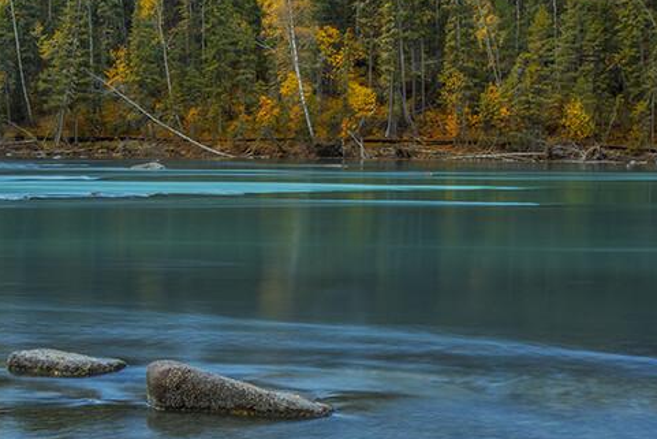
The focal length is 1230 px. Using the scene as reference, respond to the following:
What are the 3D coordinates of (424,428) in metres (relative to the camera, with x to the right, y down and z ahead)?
(0.92, 2.01, 11.79)

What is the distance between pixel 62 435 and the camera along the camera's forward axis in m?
11.2

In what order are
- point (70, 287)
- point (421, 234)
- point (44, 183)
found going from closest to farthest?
point (70, 287) < point (421, 234) < point (44, 183)

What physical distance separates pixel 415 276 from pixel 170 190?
28730 mm

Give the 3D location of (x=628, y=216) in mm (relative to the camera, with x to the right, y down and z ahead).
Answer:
(9295, -42, 38970)

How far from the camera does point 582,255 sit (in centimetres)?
2774

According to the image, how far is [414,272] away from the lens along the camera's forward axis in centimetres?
2458

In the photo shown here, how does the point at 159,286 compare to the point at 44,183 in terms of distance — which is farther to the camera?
the point at 44,183

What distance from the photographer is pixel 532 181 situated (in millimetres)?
63638

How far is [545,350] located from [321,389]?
158 inches

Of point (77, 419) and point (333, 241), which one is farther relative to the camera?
point (333, 241)

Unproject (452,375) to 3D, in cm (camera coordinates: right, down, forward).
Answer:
(146, 184, 1455)

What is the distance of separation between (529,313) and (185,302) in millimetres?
5546

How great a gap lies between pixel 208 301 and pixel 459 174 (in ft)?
170

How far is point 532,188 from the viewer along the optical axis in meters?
56.8

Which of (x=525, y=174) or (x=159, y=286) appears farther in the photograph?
(x=525, y=174)

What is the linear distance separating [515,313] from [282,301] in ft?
12.7

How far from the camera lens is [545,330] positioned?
18.0 meters

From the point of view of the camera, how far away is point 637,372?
14.8 metres

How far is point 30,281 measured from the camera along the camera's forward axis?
2291 centimetres

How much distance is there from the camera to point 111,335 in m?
16.9

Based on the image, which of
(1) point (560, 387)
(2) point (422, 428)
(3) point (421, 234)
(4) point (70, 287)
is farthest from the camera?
(3) point (421, 234)

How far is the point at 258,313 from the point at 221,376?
21.4 ft
